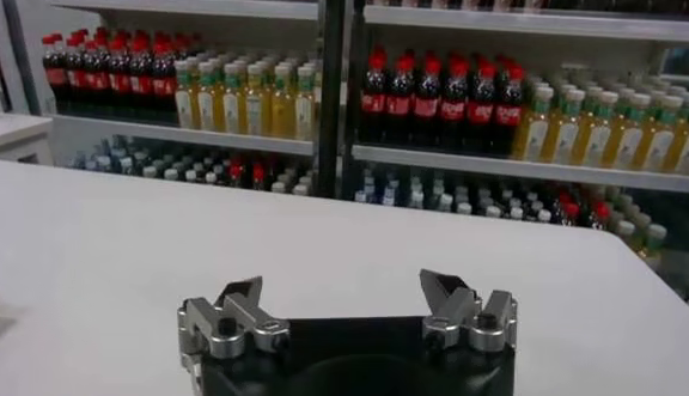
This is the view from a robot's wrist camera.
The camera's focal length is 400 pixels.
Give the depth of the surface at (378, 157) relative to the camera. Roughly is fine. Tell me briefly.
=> Roughly 109 cm from the viewpoint.
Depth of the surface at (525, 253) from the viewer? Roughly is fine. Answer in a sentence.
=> That's 52 cm.
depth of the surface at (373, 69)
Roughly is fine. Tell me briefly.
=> Around 103 cm.
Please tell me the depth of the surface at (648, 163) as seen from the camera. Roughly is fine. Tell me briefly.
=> Looks like 102 cm.
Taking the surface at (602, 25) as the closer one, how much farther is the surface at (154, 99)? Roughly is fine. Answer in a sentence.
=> The surface at (154, 99) is 25 cm farther back.
